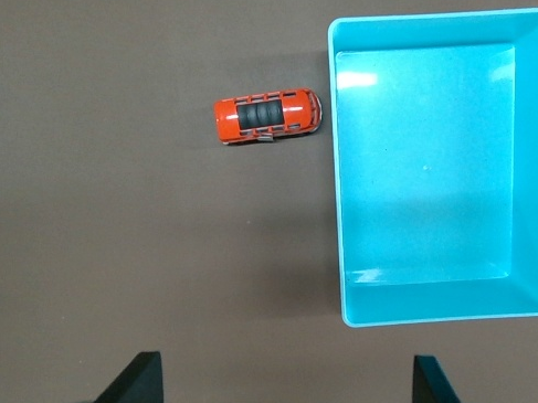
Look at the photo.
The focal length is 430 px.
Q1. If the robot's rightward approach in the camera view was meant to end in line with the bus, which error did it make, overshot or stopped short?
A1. Overshot

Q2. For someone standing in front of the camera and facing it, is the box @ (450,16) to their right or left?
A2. Left

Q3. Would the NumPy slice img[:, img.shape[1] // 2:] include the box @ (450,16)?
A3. Yes

